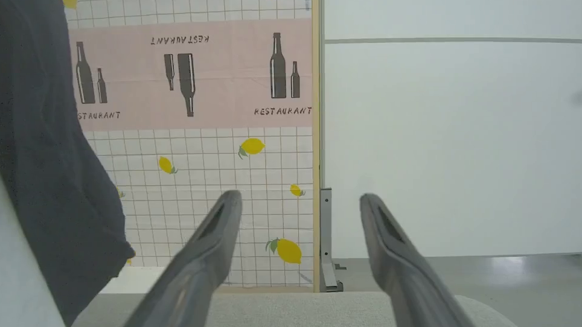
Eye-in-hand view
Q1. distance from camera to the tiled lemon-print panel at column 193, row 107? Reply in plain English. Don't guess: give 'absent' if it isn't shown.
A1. It's about 90.2cm away.

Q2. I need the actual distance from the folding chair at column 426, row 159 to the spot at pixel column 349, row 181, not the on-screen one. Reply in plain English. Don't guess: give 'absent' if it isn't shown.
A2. absent

